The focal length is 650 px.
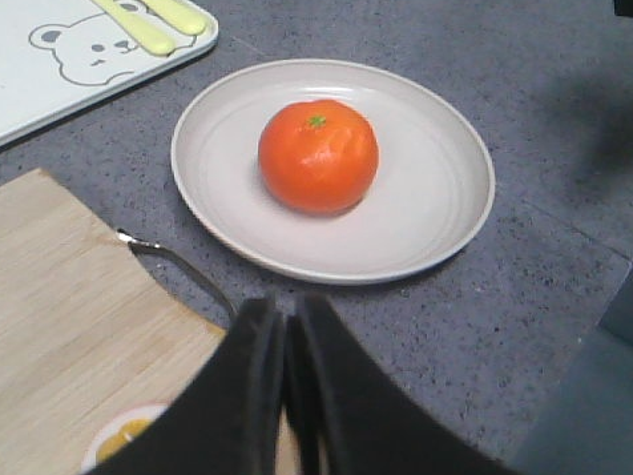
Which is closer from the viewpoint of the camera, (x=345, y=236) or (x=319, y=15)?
(x=345, y=236)

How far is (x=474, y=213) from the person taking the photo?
1.279 ft

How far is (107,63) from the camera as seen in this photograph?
47.1cm

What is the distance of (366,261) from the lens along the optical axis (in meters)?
0.38

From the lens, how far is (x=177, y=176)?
36.9 centimetres

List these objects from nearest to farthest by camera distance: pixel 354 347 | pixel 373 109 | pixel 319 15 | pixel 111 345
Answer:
1. pixel 354 347
2. pixel 111 345
3. pixel 373 109
4. pixel 319 15

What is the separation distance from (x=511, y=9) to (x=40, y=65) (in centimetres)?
41.1

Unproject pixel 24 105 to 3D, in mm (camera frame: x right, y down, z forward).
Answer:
(-197, -89, 429)

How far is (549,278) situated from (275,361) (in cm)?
31.4

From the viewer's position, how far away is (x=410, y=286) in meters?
0.37

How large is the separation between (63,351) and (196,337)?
2.40 inches

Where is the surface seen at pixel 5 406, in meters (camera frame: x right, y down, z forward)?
(-0.134, 0.073, 0.284)

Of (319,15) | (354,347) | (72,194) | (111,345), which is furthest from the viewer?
(319,15)

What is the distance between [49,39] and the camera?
483 mm

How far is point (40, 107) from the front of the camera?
42.9cm

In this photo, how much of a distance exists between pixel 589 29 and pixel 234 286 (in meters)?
0.42

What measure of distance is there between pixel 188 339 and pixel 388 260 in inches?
5.06

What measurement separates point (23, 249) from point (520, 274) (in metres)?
0.28

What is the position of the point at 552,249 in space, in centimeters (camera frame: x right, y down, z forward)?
(14.2, 0.7, 40.5)

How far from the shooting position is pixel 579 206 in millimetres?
433

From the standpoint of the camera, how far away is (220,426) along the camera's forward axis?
0.08m

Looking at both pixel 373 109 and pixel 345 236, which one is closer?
pixel 345 236

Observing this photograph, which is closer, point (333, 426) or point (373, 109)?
point (333, 426)
